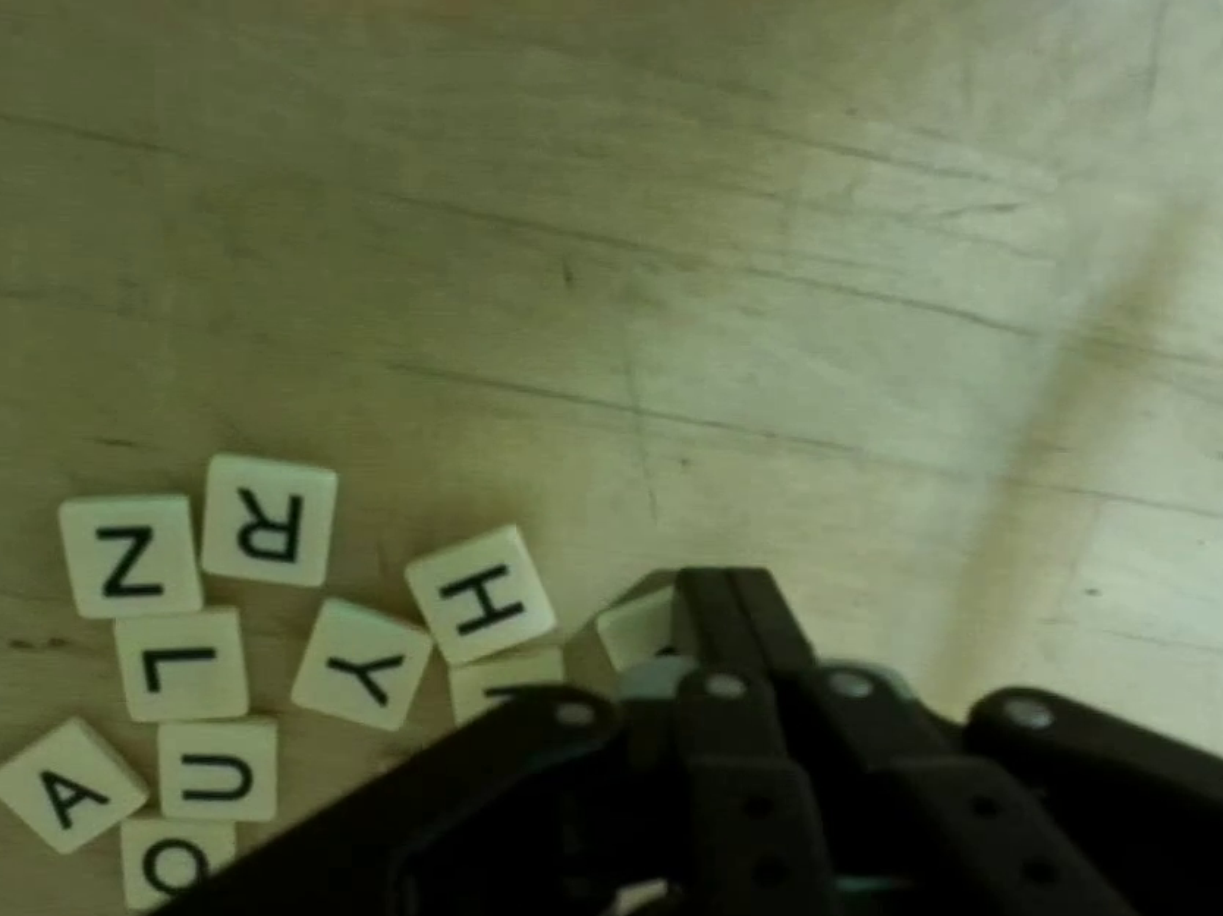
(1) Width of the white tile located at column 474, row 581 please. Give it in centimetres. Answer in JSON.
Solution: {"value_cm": 1.9}
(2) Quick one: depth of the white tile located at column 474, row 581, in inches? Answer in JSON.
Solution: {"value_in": 6.5}
